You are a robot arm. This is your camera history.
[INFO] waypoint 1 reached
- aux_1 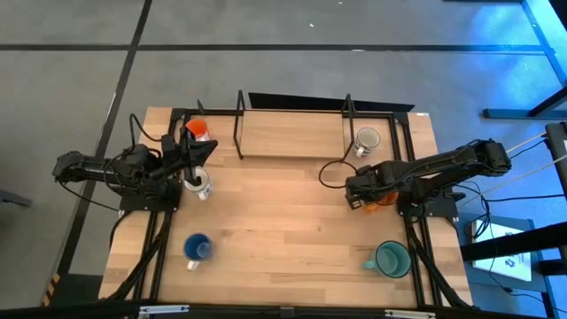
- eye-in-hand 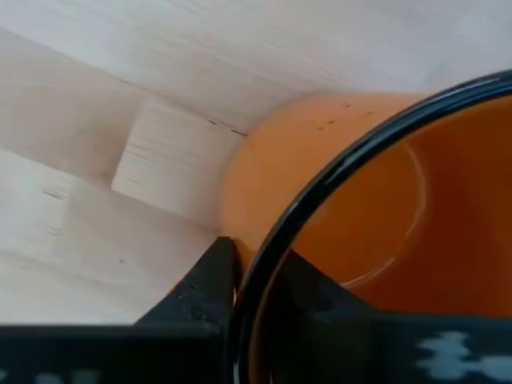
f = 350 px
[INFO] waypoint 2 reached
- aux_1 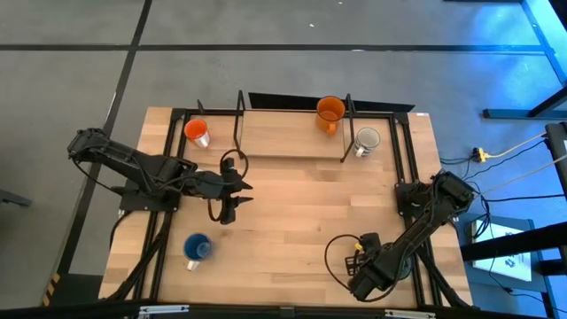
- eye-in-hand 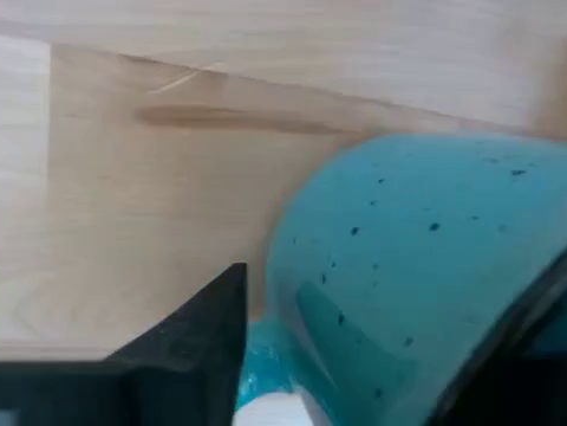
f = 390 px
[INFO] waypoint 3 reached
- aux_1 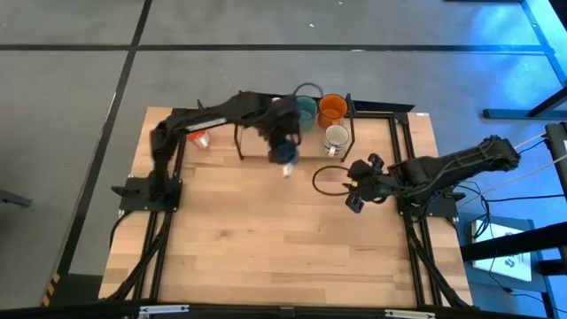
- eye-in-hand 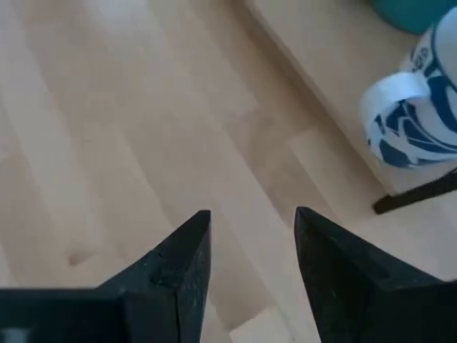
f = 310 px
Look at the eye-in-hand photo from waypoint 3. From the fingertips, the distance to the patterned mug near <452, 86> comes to 14.5 centimetres.
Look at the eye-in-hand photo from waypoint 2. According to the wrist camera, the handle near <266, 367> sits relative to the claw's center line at 3.1 centimetres down.
